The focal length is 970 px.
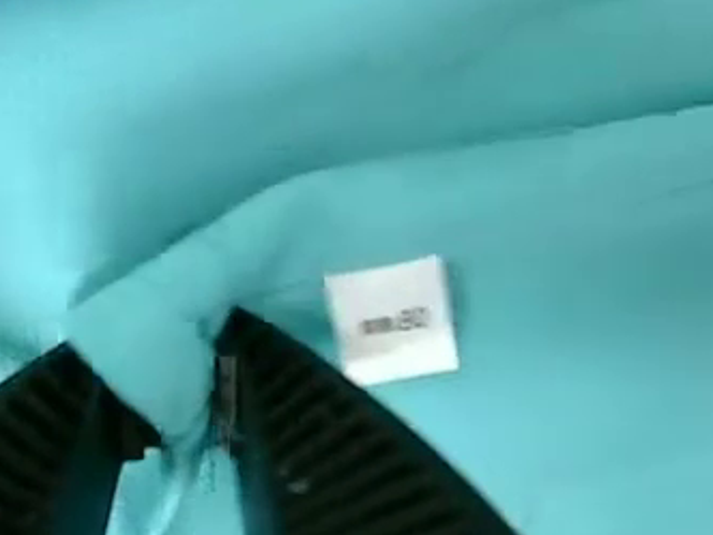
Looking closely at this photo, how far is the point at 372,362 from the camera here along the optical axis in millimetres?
148

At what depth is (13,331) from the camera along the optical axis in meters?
0.13

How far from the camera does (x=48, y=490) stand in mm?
95

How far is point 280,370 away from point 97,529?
0.090 ft

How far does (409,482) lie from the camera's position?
9.9cm

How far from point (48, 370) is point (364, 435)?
0.122 ft

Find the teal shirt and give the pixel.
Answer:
[510,99]

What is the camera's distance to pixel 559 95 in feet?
0.46

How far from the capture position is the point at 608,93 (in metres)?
0.14

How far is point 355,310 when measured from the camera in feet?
0.48

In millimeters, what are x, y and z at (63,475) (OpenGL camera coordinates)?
(-29, -21, -98)

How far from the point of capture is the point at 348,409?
0.11 m

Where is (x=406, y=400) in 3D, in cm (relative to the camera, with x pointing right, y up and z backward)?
(0.7, -2.0, -15.2)

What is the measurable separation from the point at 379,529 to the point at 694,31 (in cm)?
8.5
